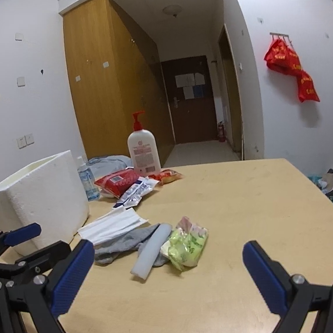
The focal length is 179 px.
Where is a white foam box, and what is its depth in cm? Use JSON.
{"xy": [42, 195], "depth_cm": 25.5}
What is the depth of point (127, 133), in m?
1.704
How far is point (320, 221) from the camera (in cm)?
22.8
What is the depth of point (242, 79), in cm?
162.1
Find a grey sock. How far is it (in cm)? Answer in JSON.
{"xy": [124, 241], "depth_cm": 28.3}
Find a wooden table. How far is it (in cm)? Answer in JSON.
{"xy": [255, 210], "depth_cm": 30.7}
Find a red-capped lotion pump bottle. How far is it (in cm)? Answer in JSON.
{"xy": [143, 149], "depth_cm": 49.4}
